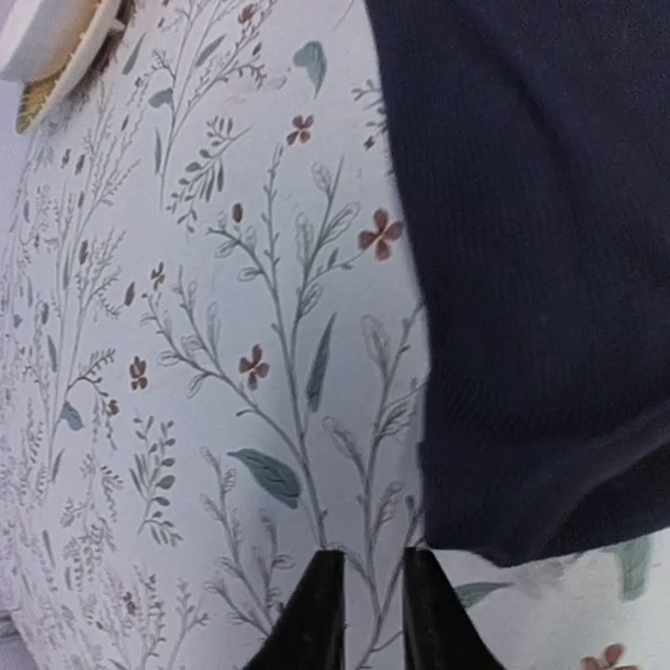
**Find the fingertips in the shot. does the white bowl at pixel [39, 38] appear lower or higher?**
higher

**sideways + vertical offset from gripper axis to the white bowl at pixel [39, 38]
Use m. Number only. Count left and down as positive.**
+0.232, -0.169

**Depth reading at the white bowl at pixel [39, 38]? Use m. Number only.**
0.231

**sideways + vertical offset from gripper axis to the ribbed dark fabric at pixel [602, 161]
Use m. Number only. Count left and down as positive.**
-0.051, -0.080

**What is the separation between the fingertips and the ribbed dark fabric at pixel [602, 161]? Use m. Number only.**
0.103

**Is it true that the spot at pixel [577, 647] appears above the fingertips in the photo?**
no

